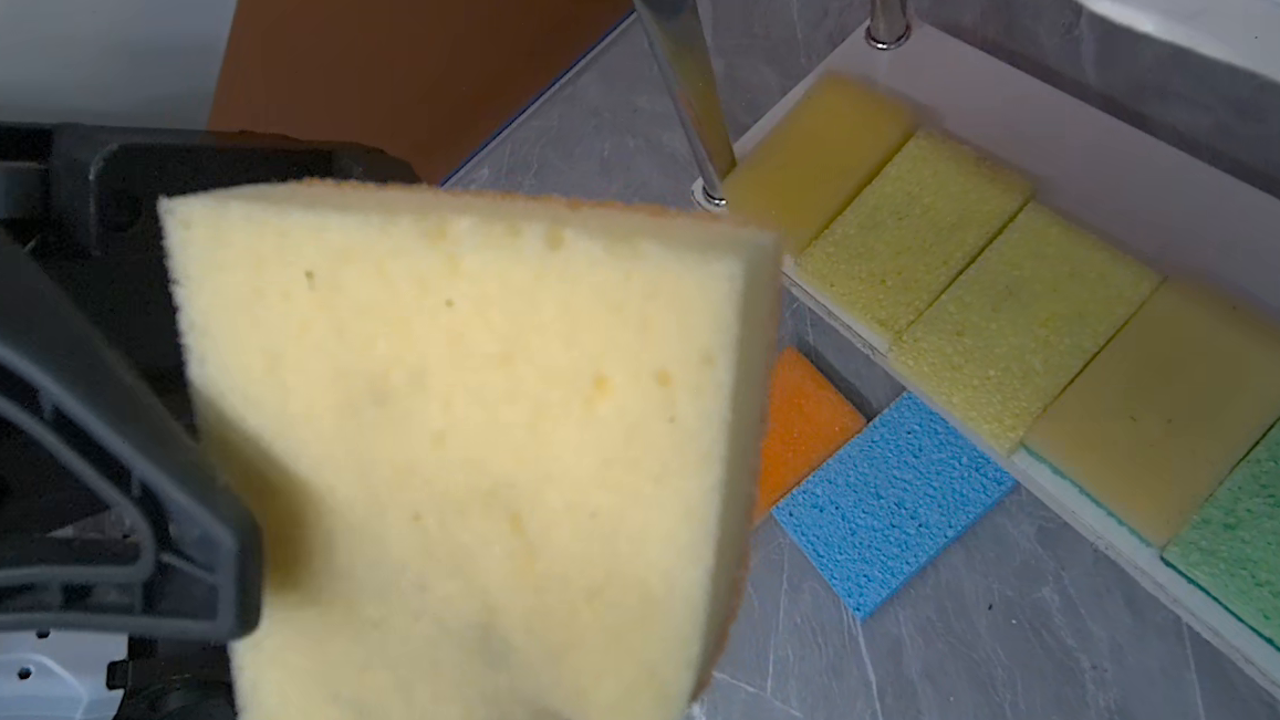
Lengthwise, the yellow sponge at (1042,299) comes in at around 12 centimetres.
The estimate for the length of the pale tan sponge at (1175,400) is 12 centimetres.
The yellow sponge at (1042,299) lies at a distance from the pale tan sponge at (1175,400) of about 7 centimetres.
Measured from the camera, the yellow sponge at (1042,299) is 40 centimetres away.
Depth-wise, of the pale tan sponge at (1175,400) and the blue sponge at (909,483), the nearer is the pale tan sponge.
